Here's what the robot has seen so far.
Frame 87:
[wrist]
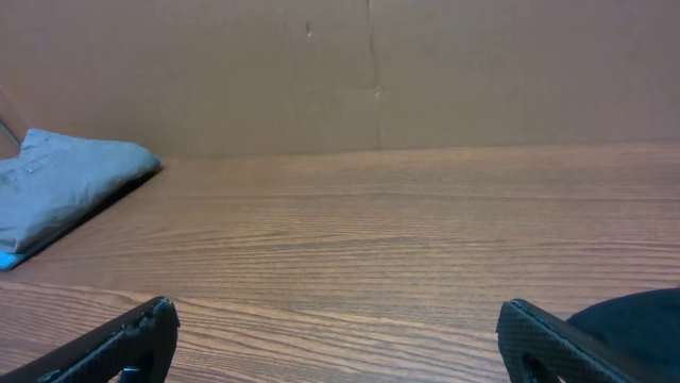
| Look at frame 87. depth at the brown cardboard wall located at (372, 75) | 56.9 cm |
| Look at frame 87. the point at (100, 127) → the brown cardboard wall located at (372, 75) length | 61.2 cm |
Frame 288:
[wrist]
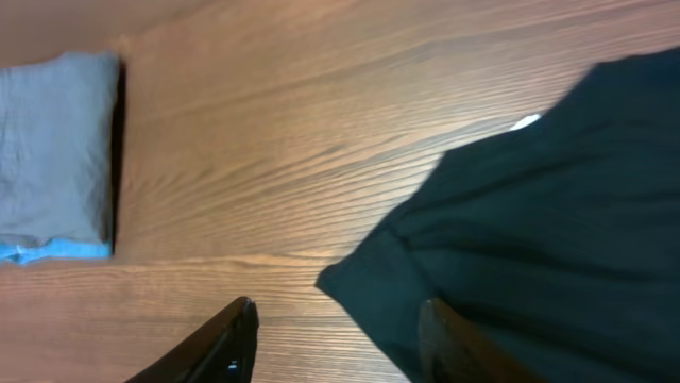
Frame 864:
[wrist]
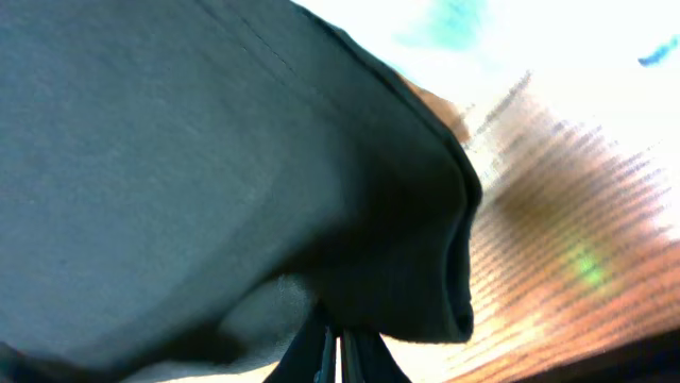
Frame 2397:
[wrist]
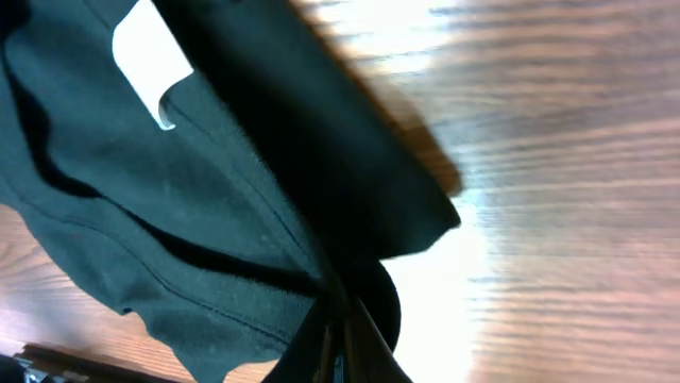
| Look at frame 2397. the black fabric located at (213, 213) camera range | 19.1 cm |
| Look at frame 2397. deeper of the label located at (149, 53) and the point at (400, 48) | The label located at (149, 53) |
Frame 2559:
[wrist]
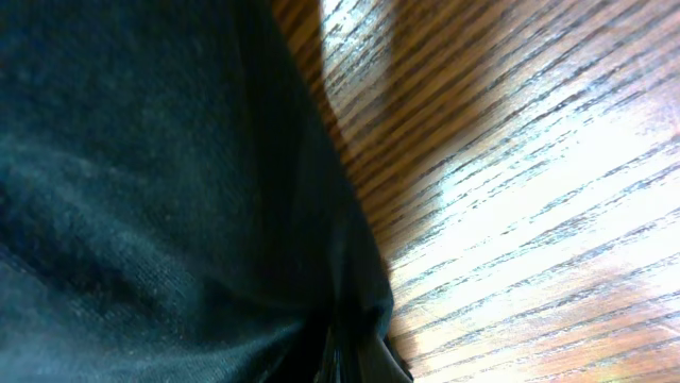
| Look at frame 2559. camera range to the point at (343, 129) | 6.9 cm |
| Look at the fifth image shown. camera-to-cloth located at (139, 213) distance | 8.1 cm |
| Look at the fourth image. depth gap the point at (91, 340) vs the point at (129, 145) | 22.7 cm |
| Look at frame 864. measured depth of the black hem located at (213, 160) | 12.2 cm |
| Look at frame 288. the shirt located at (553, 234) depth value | 32.1 cm |
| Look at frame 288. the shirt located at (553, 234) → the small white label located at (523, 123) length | 11.1 cm |
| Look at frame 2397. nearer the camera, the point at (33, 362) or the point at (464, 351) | The point at (464, 351) |
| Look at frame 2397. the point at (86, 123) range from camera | 20.3 cm |
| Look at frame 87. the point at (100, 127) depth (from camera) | 75.4 cm |
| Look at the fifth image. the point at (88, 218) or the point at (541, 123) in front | The point at (541, 123) |
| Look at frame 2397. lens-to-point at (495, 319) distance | 19.3 cm |
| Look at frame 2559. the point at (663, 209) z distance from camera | 6.7 cm |
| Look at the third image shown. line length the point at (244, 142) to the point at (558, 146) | 9.4 cm |
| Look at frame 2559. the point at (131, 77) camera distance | 6.6 cm |
